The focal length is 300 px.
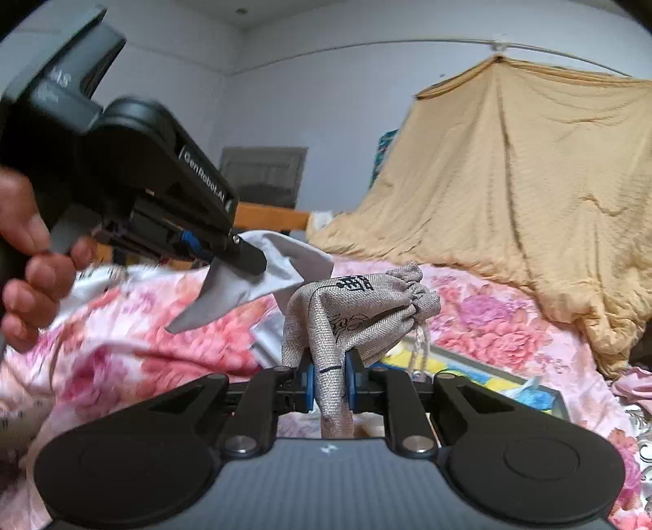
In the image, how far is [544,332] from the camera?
0.574 meters

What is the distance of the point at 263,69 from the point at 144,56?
97.0cm

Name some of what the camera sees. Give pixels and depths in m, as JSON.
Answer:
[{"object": "pouch", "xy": [359, 309], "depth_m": 0.136}]

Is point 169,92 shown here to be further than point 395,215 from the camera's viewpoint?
Yes

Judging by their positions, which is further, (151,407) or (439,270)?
(439,270)

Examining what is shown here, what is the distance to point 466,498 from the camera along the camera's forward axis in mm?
38

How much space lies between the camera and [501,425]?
0.056 m

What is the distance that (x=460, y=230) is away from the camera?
84.5 centimetres

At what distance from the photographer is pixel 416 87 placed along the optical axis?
1222 millimetres

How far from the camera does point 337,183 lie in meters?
1.534

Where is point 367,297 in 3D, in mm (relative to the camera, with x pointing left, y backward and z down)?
(-17, -137, 6)

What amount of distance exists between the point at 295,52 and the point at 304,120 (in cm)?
62.7

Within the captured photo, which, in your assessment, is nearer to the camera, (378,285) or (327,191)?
(378,285)

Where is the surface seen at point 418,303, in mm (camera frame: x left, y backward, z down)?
(-46, -152, 10)

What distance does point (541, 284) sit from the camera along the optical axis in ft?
2.047

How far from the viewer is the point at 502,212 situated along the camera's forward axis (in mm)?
840

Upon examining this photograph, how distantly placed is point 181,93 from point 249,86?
560 mm

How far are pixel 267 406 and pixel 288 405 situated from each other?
0.062 feet
